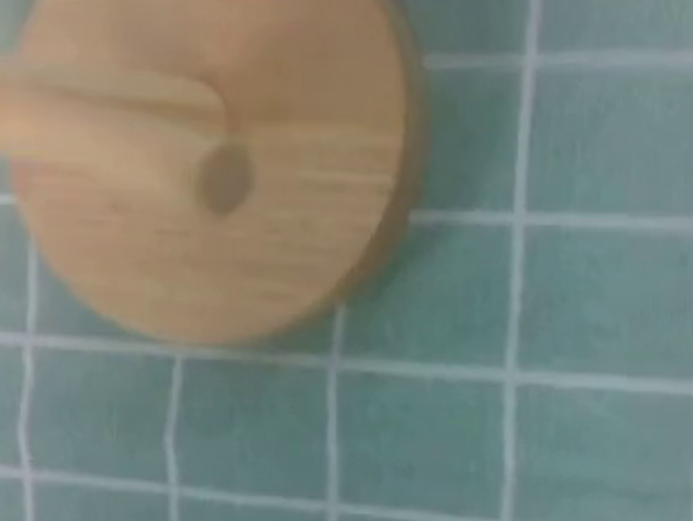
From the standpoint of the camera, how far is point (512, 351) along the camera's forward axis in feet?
1.159

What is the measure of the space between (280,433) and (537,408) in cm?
7.3

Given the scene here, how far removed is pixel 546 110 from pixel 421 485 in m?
0.103

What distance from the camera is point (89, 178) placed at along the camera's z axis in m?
0.371

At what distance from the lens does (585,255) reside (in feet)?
1.140

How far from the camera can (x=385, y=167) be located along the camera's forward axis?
0.344 metres

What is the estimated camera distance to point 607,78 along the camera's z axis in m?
0.347

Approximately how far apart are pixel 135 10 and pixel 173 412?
11.1 cm

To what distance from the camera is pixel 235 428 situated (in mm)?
382

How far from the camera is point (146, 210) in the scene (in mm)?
365

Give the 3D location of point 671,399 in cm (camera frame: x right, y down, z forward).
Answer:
(8.1, 3.4, 33.9)

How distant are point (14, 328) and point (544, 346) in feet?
0.525

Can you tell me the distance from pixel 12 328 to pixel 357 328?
110 millimetres

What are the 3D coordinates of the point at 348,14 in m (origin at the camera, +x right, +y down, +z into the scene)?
(0.001, -0.061, 0.348)

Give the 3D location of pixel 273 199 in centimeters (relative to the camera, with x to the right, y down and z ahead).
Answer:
(-1.9, -1.6, 35.3)

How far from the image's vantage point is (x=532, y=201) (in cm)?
35.3

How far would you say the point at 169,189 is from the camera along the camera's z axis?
1.189 ft

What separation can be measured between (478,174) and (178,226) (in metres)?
0.080
